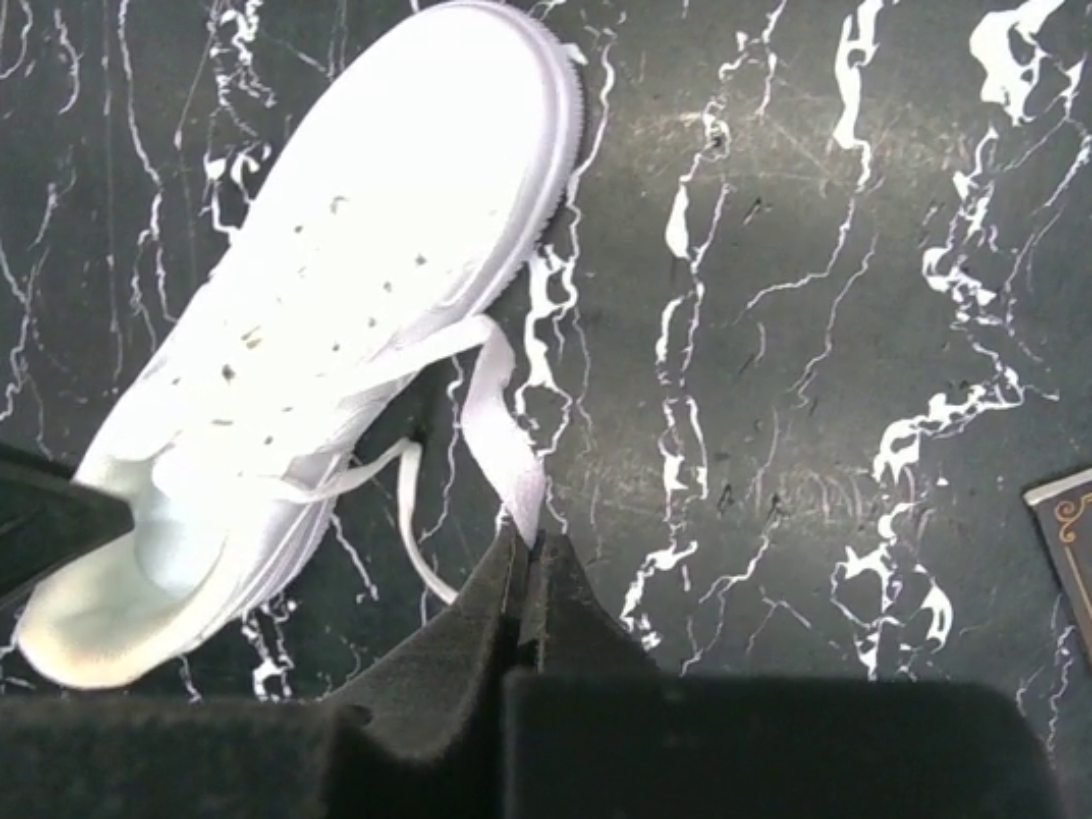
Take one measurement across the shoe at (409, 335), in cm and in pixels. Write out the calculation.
Actual size ≈ 24.1 cm
Endpoints: (215, 632), (577, 81)
Size in pixels = √((577 - 215)² + (632 - 81)²) = 659 px
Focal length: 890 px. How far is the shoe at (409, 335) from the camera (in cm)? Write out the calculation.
Depth = focal length · actual size / size in pixels = 890 · 24.1 / 659 = 32.5 cm
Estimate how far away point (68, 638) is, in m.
0.318
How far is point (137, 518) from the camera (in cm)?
33.2
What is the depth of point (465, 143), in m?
0.305
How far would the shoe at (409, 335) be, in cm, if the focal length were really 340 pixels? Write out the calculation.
Depth = focal length · actual size / size in pixels = 340 · 24.1 / 659 = 12.4 cm
